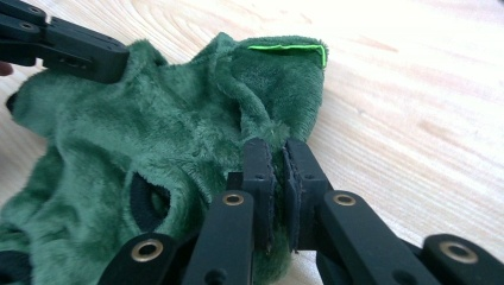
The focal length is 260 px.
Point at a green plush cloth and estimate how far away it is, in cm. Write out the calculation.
Location: (159, 127)
Edge pixels: (18, 193), (320, 98)
Span in the image = √((320 − 18)² + (193 − 98)²) = 317 px
Actual span ≈ 15.2 cm
Distance = focal length × actual span / span in the image = 260 × 15.2 / 317 = 12.5 cm
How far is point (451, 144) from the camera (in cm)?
14.7
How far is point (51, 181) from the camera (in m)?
0.135
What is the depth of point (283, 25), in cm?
21.5
